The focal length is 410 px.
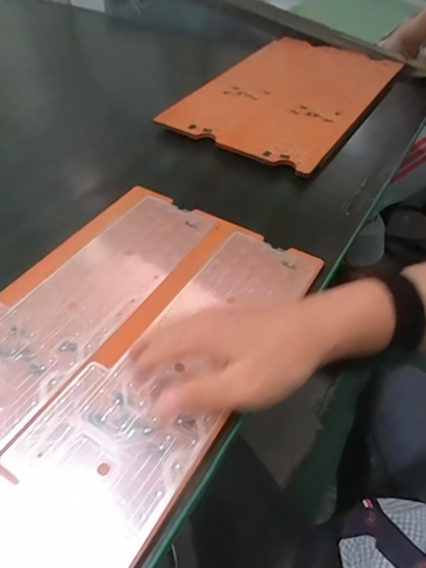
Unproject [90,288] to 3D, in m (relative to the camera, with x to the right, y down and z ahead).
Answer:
(-0.132, 0.005, 0.447)

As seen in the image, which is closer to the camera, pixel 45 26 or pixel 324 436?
pixel 324 436

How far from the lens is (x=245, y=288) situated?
1.467ft

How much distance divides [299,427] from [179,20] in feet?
3.828

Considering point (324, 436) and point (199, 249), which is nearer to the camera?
point (199, 249)

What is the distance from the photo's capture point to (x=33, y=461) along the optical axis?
32.4cm

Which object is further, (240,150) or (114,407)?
(240,150)

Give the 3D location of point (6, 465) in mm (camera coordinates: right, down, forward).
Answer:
(-161, 141, 321)

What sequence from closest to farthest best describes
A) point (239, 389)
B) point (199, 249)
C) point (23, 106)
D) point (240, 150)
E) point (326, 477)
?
point (239, 389) < point (199, 249) < point (240, 150) < point (326, 477) < point (23, 106)

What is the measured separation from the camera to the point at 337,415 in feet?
3.625

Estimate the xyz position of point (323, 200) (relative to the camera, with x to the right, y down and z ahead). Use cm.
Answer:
(22.4, -17.0, 83.7)

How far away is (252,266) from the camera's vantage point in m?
0.476

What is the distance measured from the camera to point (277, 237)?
91.1 centimetres

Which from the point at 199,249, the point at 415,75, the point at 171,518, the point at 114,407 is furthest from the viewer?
the point at 415,75

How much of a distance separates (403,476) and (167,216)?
521 mm

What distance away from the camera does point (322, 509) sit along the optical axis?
1.081 meters

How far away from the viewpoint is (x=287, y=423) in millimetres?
1138

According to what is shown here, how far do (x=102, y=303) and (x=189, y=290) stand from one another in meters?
0.092

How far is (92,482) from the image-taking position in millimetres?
319

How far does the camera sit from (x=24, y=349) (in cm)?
39.4

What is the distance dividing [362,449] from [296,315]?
52.5 centimetres

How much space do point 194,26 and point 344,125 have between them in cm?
69.6

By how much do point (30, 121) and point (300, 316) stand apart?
2561 mm
